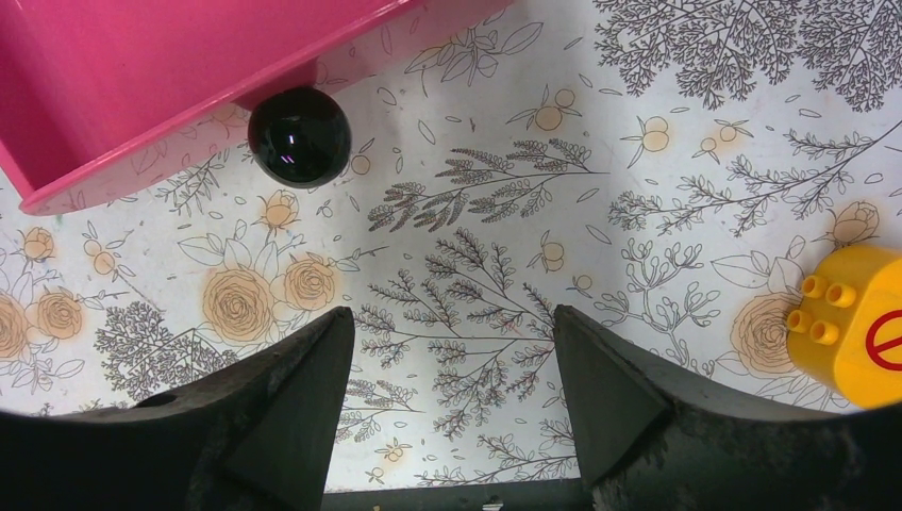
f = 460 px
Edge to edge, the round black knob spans 3 centimeters.
